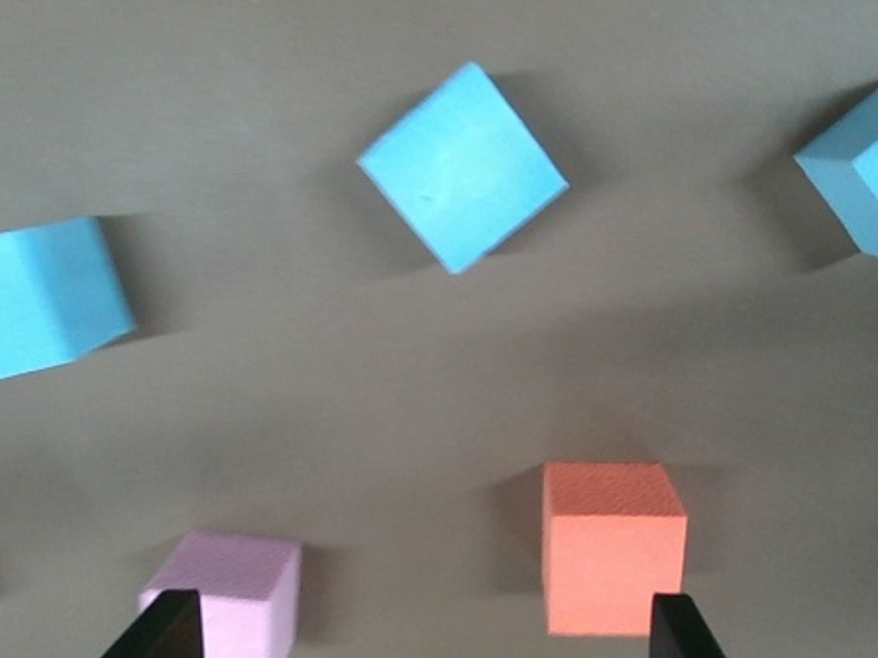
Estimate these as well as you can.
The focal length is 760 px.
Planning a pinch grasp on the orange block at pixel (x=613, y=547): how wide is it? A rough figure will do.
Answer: That'd be about 6 centimeters.
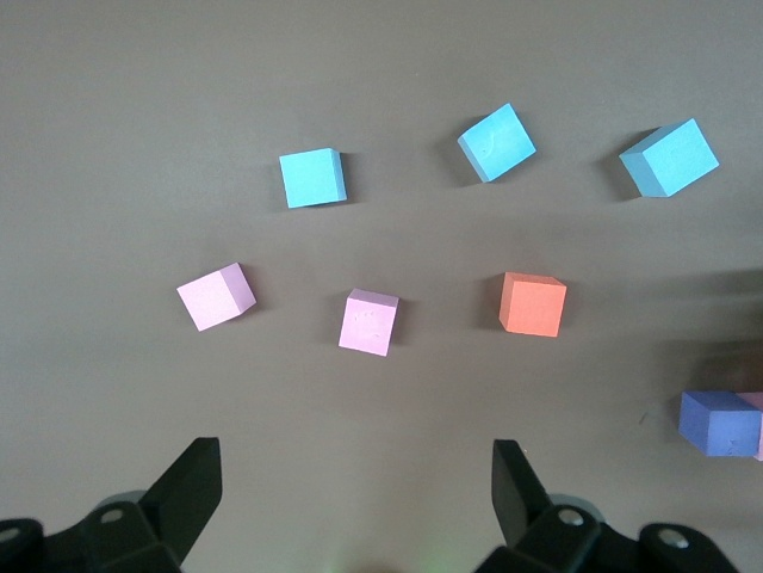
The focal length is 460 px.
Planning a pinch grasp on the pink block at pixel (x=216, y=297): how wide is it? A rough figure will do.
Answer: That'd be about 8 centimeters.
